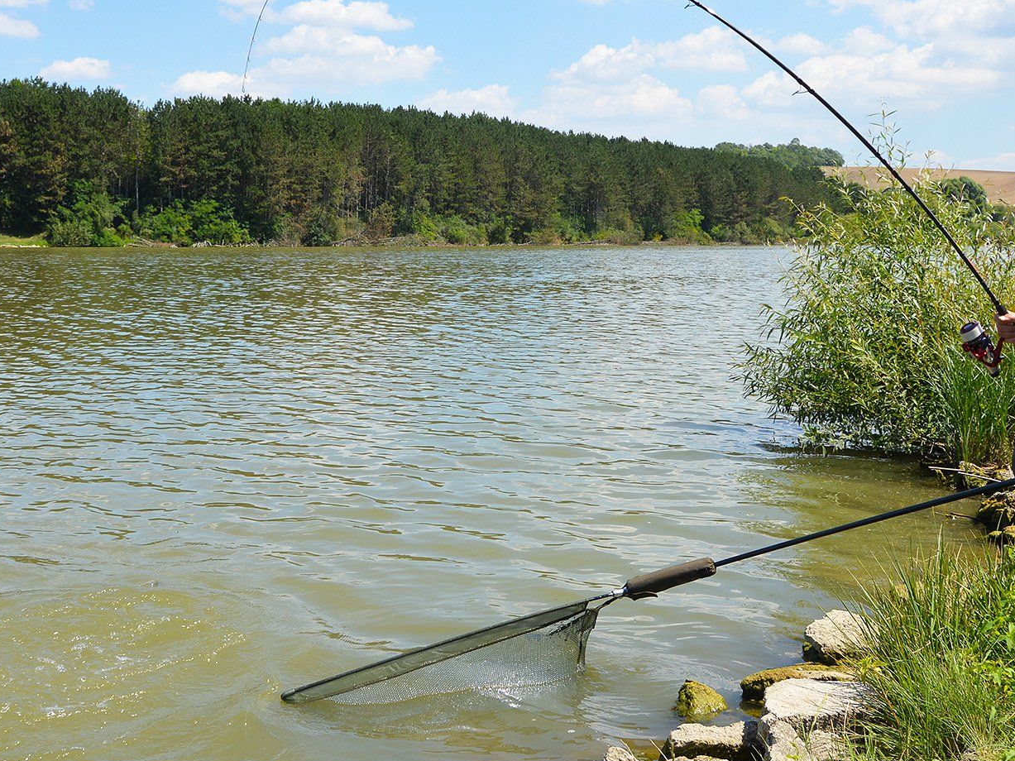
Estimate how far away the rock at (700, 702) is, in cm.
621.5
